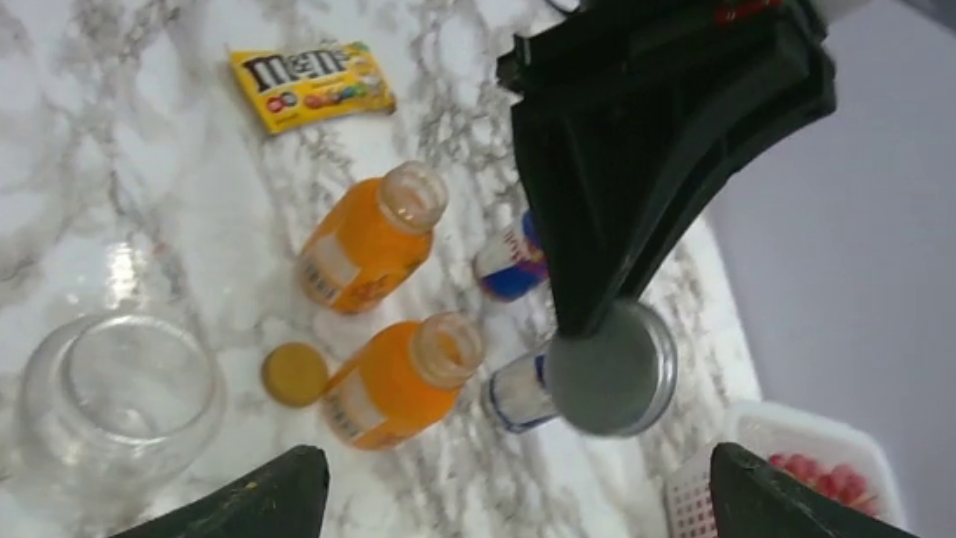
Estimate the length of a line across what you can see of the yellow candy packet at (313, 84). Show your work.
Physical size ≈ 5.4 cm
Edge pixels: (308, 50), (318, 119)
Apparent size = √((318 - 308)² + (119 - 50)²) = 70 px
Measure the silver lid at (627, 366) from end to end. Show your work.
Physical size ≈ 5.1 cm
Edge pixels: (557, 406), (672, 342)
Apparent size = √((672 - 557)² + (406 - 342)²) = 132 px
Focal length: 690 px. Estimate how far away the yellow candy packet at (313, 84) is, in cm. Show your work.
Depth = focal length × physical size / apparent size = 690 × 5.4 / 70 = 53.2 cm
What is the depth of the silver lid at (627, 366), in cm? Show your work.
Depth = focal length × physical size / apparent size = 690 × 5.1 / 132 = 26.7 cm
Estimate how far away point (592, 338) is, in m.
0.256
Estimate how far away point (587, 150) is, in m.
0.238
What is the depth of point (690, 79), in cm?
20.8
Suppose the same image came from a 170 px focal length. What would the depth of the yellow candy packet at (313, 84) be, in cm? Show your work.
Depth = focal length × physical size / apparent size = 170 × 5.4 / 70 = 13.1 cm
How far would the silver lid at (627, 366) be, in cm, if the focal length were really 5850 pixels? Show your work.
Depth = focal length × physical size / apparent size = 5850 × 5.1 / 132 = 226.0 cm
